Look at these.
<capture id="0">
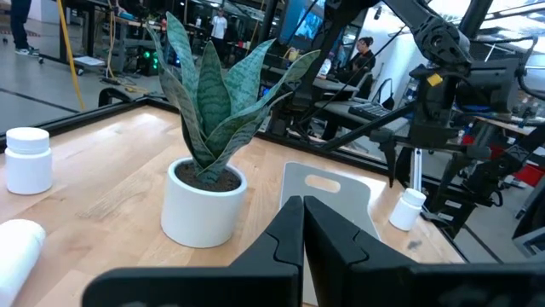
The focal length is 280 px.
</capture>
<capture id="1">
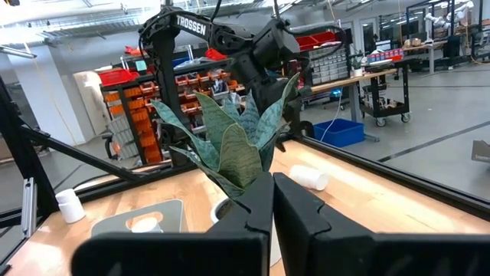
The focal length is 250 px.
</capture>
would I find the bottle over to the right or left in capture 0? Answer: left
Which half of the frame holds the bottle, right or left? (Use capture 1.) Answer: left
